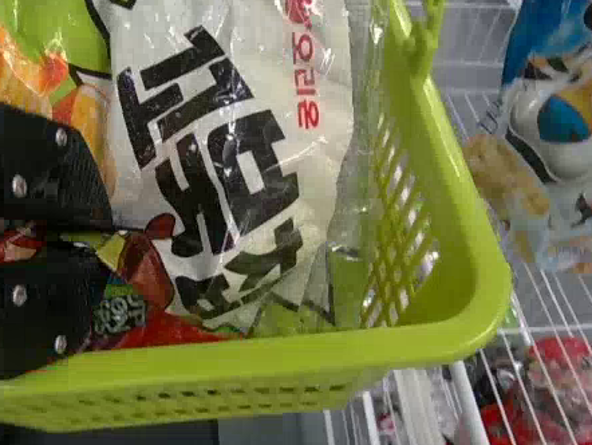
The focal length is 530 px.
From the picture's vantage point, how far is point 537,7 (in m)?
0.48

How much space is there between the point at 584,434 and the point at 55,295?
53.4 centimetres

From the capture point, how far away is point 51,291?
13.6cm

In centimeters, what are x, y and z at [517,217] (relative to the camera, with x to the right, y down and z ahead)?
(21.3, -0.4, 51.1)

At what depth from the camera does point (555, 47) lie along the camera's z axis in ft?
1.53

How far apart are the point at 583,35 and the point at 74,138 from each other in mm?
444

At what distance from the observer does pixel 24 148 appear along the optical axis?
0.428ft

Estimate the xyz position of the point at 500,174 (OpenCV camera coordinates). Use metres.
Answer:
(0.202, -0.047, 0.526)

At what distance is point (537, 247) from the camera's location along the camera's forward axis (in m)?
0.50

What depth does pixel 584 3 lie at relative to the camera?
1.459 feet

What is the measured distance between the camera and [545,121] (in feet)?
1.55

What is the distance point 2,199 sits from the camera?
123 mm

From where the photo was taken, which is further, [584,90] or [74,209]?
[584,90]

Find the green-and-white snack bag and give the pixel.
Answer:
(236, 134)

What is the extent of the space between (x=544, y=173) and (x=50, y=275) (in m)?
0.45
